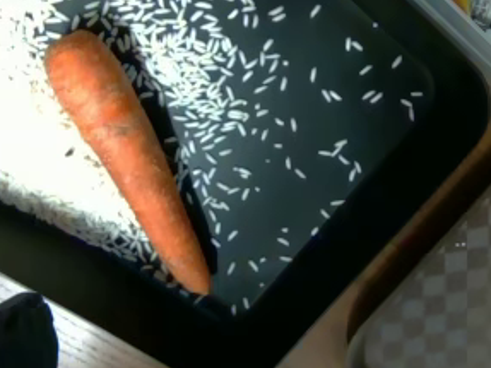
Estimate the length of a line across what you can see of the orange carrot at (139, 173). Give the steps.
True span ≈ 13.3 cm
Opposite edges: (65, 38), (206, 293)
Apparent span = √((206 − 65)² + (293 − 38)²) = 291 px
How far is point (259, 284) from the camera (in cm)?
28.8
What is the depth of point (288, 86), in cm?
25.9
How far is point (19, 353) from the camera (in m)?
0.088
